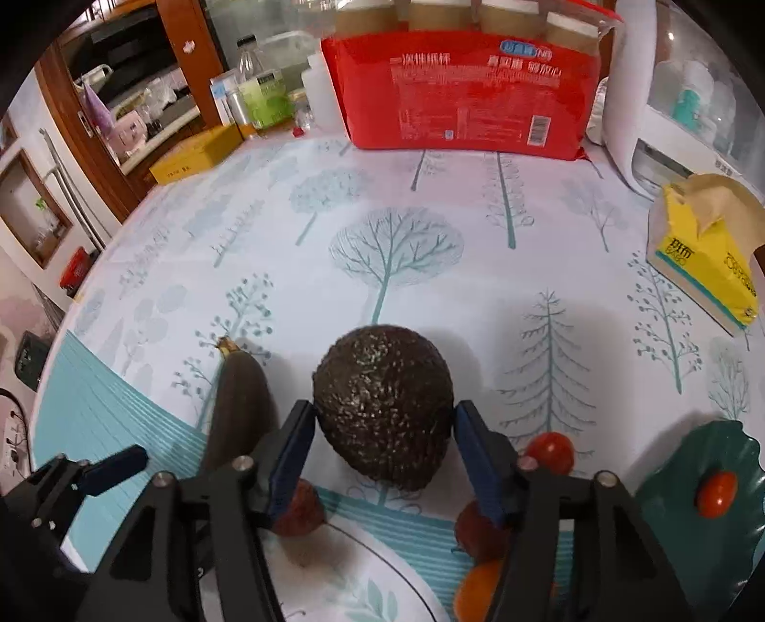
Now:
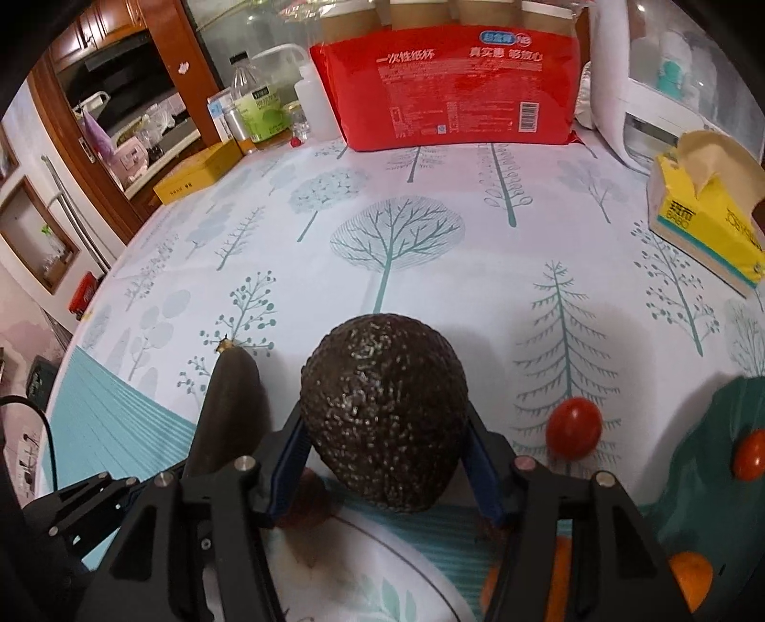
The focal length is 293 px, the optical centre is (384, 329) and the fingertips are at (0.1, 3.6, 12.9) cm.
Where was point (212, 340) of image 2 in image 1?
[208, 342]
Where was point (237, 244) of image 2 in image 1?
[235, 241]
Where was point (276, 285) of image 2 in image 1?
[272, 290]
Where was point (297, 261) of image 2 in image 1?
[294, 265]
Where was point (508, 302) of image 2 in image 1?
[499, 328]
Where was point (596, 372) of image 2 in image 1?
[576, 404]
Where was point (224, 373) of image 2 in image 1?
[232, 378]
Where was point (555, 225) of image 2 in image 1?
[554, 250]
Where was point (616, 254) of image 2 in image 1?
[609, 286]
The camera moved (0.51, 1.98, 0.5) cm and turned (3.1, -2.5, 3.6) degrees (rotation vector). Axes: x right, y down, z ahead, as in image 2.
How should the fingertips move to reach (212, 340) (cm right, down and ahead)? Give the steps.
Match in image 1: (208, 342)
Lens distortion: large, but it mostly cancels out here
Without the rotation = (208, 342) rotated by (-3.1, 2.5, -3.6) degrees = (226, 368)
Shift in y = 368 - 340 = 28 px
Pixels from centre = 368 - 329 = 39 px
Depth = (focal length * move down - pixels from centre * move ahead) / shift = (293 * 1.98 - 39 * 0.5) / 28 = (580.14 - 19.5) / 28 = 560.64 / 28 = 20.0 cm
Right of the camera: about -13.4 cm
Down from the camera: about 0.9 cm
Offset = (right, down, depth) - fingertips = (-13.4, 0.9, 20.0) - (0.1, 3.6, 12.9) = (-13.5, -2.7, 7.1) cm
Between the fingers? no
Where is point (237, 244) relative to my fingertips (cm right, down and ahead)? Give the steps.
Match in image 1: (235, 241)
Lens distortion: large, but it mostly cancels out here
Without the rotation = (235, 241) rotated by (-3.1, 2.5, -3.6) degrees = (248, 268)
Shift in y = 268 - 244 = 24 px
Pixels from centre = 268 - 329 = -61 px
Depth = (focal length * move down - pixels from centre * move ahead) / shift = (293 * 1.98 - (-61) * 0.5) / 24 = (580.14 - (-30.5)) / 24 = 610.64 / 24 = 25.4 cm
Right of the camera: about -14.4 cm
Down from the camera: about -8.3 cm
Offset = (right, down, depth) - fingertips = (-14.4, -8.3, 25.4) - (0.1, 3.6, 12.9) = (-14.5, -11.9, 12.5) cm
Between the fingers? no
